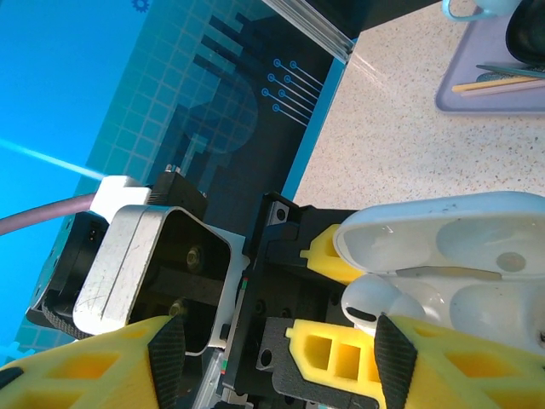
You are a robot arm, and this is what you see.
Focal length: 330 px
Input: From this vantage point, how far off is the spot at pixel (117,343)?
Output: 7.2 centimeters
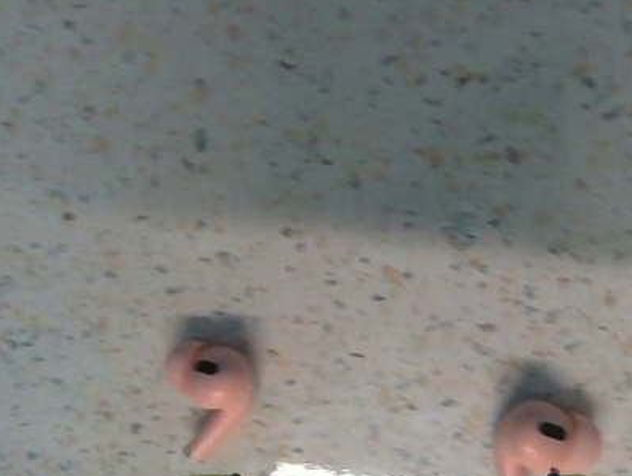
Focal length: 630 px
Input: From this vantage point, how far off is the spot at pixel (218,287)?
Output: 15.6 centimeters
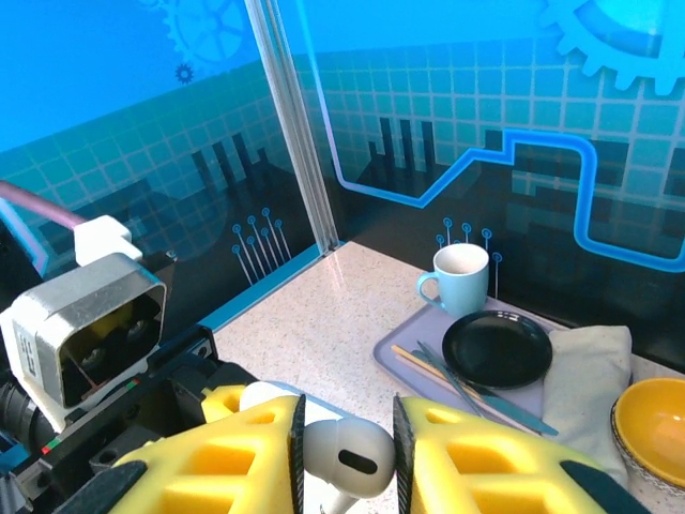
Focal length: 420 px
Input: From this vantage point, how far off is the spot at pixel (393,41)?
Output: 60.7 centimeters
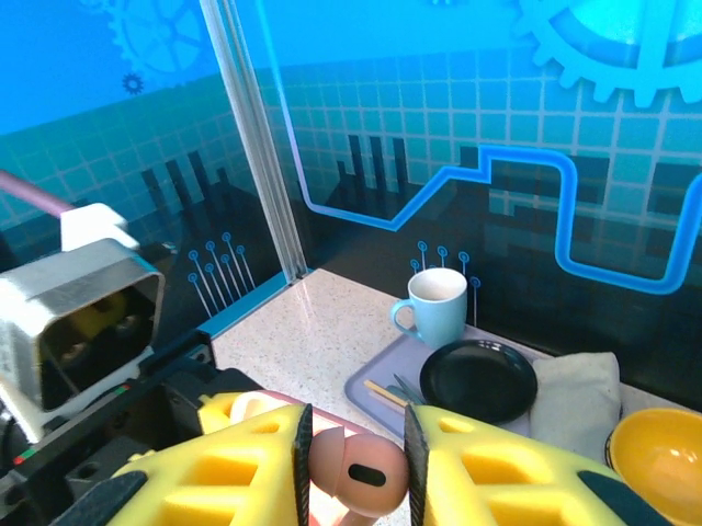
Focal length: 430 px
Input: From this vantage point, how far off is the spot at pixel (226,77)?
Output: 74.0 centimeters
